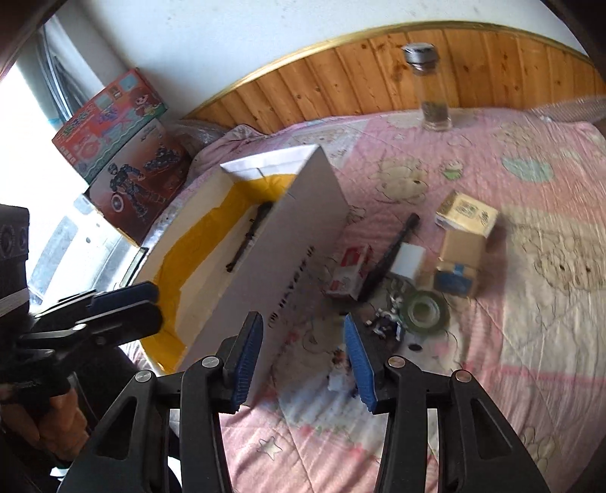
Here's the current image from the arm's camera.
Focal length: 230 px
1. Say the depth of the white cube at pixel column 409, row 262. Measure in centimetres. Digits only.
23.1
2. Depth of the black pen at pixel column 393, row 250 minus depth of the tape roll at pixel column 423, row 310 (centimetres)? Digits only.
5.2
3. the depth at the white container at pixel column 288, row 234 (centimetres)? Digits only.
23.1
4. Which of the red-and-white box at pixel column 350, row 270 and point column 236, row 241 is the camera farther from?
point column 236, row 241
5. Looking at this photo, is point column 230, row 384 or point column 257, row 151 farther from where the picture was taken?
point column 257, row 151
